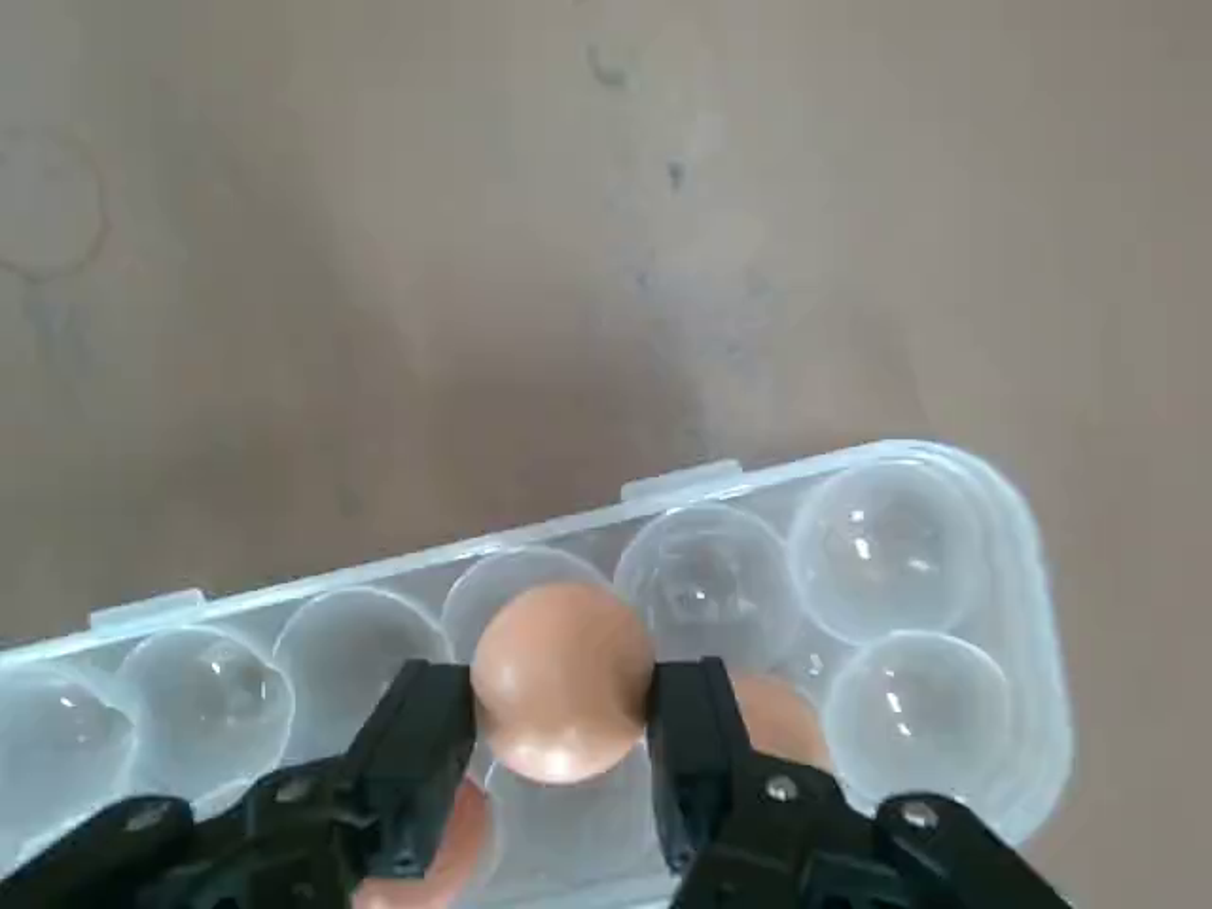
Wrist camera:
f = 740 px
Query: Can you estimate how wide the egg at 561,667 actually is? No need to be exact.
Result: Somewhere near 3 cm.
